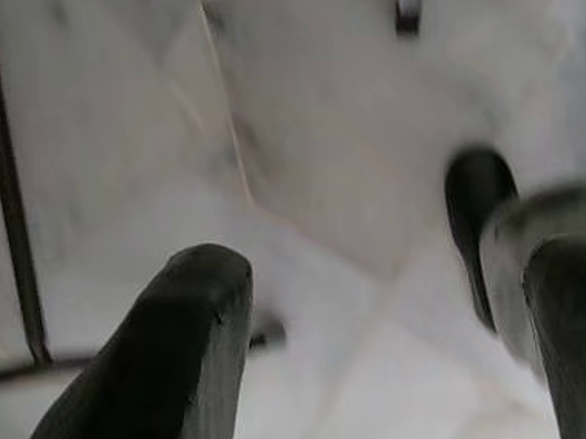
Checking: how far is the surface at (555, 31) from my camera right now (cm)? around 60.2 centimetres
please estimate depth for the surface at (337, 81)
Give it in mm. around 636 millimetres
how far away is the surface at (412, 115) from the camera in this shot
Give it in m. around 0.631 metres
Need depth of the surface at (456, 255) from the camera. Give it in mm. around 644 millimetres
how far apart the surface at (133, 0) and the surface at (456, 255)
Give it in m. around 0.421 metres
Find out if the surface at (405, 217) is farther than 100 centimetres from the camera no
